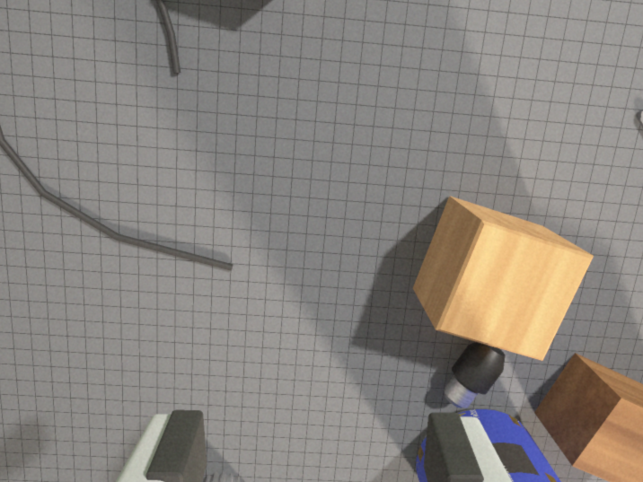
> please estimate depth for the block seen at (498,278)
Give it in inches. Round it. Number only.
8
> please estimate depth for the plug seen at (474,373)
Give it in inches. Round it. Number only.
10
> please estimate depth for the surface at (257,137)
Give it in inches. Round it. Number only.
10
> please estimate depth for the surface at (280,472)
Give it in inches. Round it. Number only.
12
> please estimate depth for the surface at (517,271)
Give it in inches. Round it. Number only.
8
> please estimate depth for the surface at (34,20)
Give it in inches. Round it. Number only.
9
